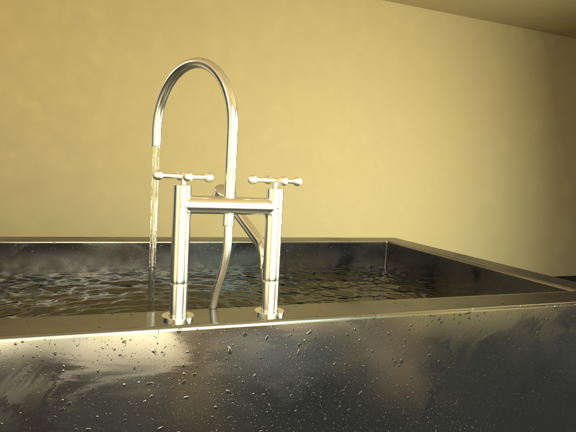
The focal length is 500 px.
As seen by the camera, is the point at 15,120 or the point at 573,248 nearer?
the point at 15,120

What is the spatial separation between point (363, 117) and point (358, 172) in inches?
20.5

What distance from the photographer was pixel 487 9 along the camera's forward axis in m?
4.73

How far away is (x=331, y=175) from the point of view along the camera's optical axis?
459 centimetres

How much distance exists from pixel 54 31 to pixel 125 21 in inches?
20.4

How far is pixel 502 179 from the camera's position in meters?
5.30

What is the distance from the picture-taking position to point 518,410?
1.08 metres

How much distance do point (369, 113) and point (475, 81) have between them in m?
1.28

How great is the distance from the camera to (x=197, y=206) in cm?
83

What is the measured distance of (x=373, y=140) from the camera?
471 cm

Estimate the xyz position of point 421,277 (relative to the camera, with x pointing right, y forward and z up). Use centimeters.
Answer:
(49, 184, -26)

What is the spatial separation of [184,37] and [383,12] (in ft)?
6.16

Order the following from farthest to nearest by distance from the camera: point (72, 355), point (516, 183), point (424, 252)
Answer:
point (516, 183) > point (424, 252) > point (72, 355)

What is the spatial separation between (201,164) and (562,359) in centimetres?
340

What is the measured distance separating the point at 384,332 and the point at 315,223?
3.63 m

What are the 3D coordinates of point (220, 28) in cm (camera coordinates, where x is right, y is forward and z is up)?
(-56, 412, 149)

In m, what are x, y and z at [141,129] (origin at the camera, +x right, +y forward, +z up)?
(-1.16, 3.97, 0.63)

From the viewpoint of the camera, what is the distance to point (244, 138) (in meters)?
4.27

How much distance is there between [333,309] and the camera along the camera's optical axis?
0.95 m

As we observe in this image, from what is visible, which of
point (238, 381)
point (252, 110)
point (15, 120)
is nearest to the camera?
point (238, 381)

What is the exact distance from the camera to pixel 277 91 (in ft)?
14.2

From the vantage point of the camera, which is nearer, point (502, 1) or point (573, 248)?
point (502, 1)

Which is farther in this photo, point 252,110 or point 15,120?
point 252,110
